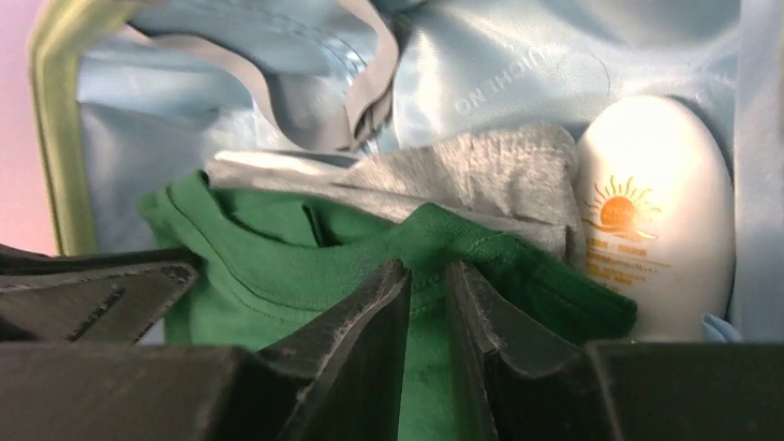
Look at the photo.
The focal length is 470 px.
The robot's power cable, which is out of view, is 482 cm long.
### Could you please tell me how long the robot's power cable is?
The robot's power cable is 482 cm long.

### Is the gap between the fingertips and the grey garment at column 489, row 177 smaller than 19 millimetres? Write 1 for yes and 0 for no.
0

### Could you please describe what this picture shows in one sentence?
A dark gripper is at a piece of green fabric, with folded grey fabric and a rounded white item bearing an orange sun design beside it, all in a light blue bag-like container.

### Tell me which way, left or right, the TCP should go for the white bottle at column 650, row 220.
right

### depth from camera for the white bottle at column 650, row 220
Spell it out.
one hundred thirty-eight millimetres

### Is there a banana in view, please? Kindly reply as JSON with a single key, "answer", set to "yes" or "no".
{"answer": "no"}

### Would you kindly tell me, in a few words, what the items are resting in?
A light blue, bag-like container

